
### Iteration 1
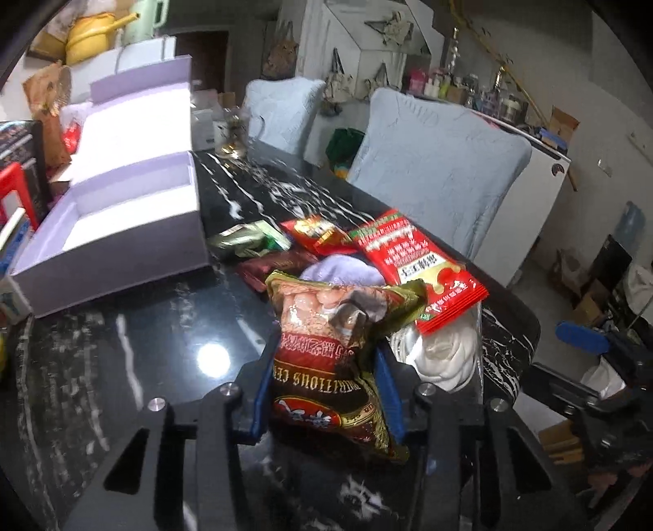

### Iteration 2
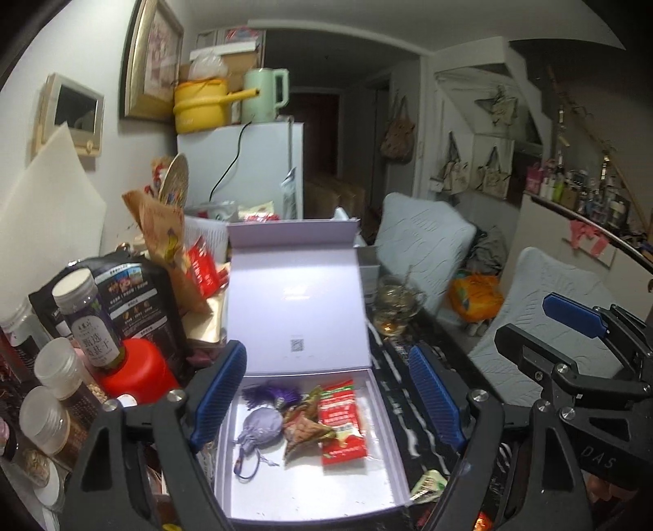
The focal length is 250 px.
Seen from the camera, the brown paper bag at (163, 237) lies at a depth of 0.299 m.
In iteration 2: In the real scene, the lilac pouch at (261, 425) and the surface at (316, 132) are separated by 3.843 m, point to point.
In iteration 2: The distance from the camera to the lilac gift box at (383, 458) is 0.274 m.
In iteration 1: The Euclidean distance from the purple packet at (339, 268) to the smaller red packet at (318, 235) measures 0.054 m.
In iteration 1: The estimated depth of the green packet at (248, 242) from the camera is 0.218 m.
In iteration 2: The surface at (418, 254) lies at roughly 0.777 m from the camera.
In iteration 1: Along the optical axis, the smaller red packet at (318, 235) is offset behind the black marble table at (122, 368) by 0.089 m.
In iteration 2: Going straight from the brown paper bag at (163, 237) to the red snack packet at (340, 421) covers 0.357 m.
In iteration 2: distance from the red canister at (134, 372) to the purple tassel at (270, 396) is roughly 0.208 m
